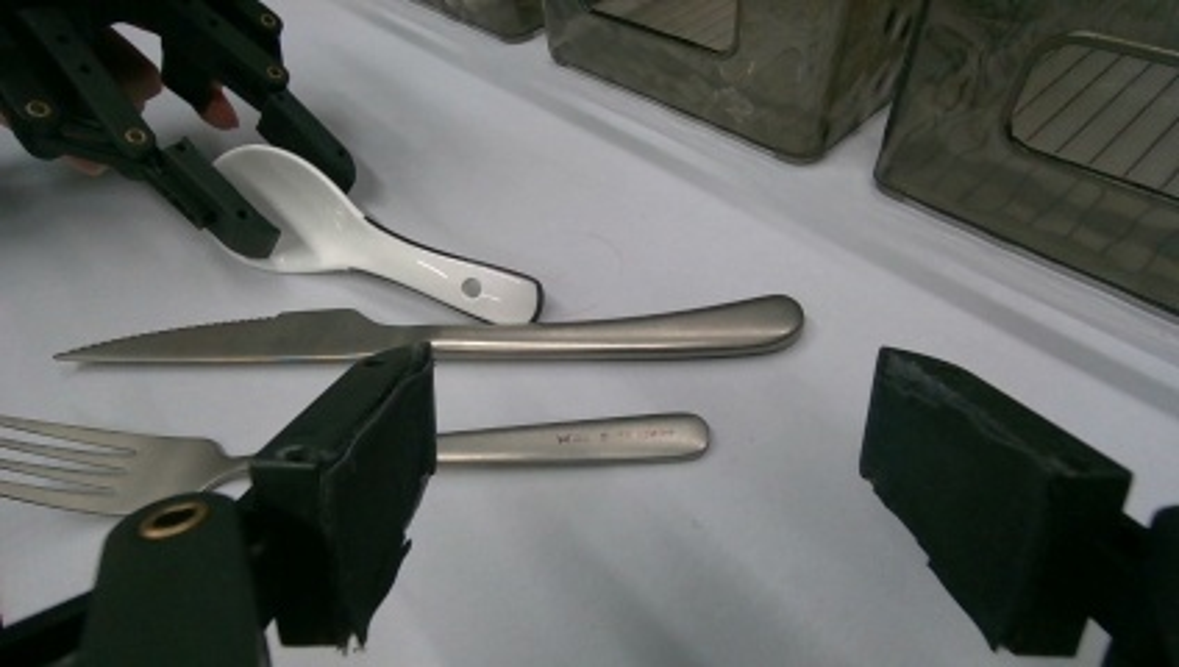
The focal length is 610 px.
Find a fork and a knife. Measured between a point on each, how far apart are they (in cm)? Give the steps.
Fork: pixel (140, 468), depth ≈ 16.5 cm
Knife: pixel (746, 326), depth ≈ 17.0 cm
Gap across the image ≈ 17.2 cm
Depth gap = 17.0 − 16.5 = 0.5 cm
Total distance = √(gap across the image² + depth gap²) = √(17.2² + 0.5²) = 17.2 cm
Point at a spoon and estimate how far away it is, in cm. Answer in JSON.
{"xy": [332, 240], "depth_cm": 21.0}
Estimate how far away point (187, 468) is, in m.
0.16
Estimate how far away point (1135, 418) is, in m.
0.14
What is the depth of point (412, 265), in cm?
19.8
